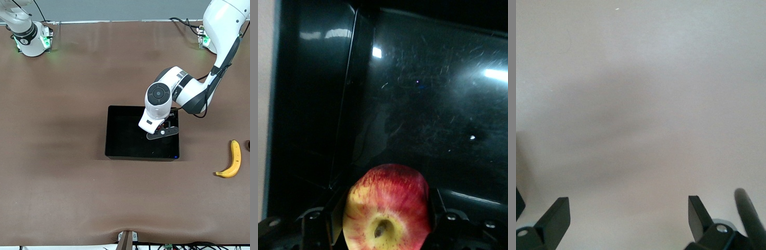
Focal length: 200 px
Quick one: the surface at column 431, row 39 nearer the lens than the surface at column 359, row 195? no
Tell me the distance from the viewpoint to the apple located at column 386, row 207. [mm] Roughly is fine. about 128 mm
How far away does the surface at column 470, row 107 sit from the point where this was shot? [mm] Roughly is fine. about 203 mm
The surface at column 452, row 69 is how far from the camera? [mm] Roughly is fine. about 200 mm
